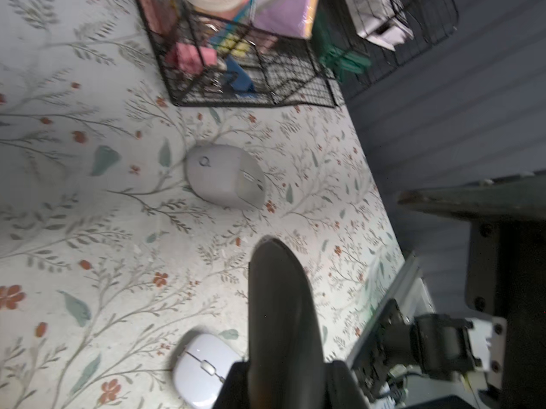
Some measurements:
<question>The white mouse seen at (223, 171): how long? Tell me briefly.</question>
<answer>9.4 cm or so.</answer>
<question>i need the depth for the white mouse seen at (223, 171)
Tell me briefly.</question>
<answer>31.9 cm from the camera.</answer>
